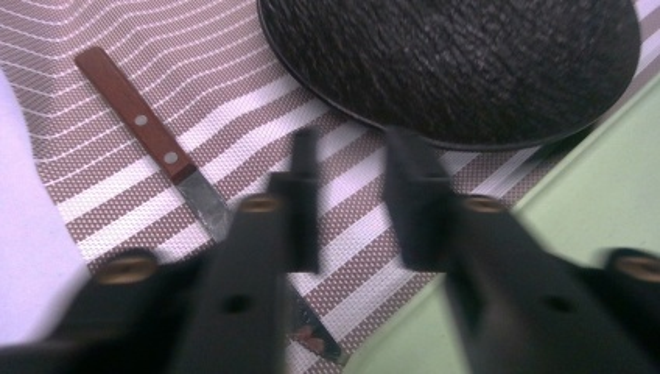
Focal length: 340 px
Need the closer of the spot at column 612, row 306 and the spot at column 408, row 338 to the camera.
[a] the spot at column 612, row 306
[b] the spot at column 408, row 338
a
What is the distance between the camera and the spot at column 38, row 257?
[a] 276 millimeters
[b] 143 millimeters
b
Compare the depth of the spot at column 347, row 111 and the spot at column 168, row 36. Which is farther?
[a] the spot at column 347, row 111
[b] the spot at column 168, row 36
b
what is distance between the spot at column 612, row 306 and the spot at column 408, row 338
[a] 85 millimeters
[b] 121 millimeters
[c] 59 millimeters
a
